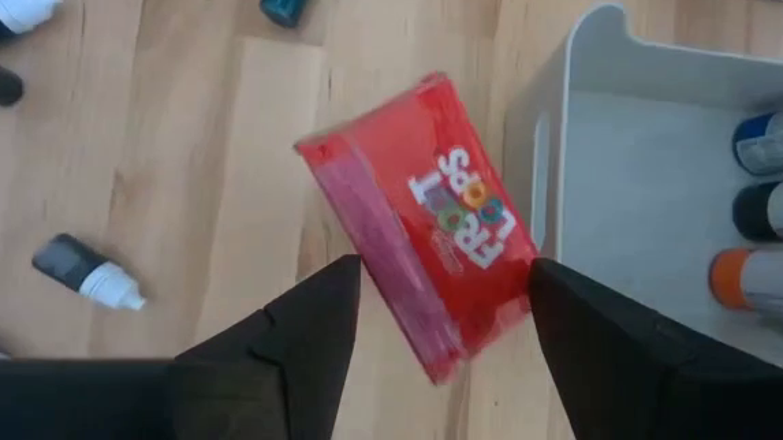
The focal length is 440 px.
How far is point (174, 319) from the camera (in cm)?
21.2
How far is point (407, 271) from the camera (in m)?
0.106
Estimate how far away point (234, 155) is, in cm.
22.3
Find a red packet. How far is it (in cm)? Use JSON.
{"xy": [405, 172], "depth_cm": 10.7}
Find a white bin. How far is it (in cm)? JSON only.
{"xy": [623, 174], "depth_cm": 25.1}
